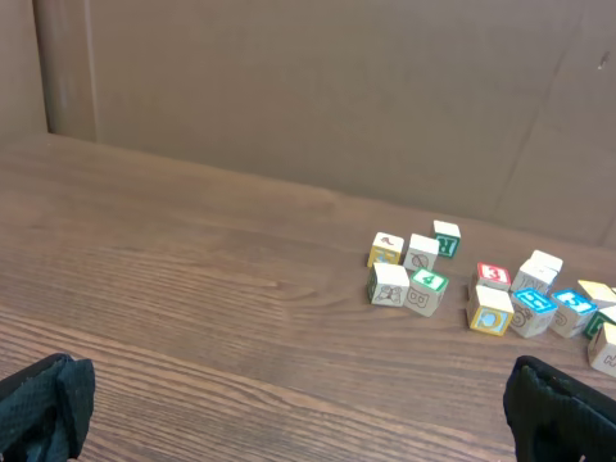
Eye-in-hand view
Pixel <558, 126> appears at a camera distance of 54.8 cm.
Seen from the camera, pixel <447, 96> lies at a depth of 56.1 cm.
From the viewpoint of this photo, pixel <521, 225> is 61.6 cm away.
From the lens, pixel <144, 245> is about 43.1 cm away.
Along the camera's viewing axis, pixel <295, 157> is 65.1 cm out.
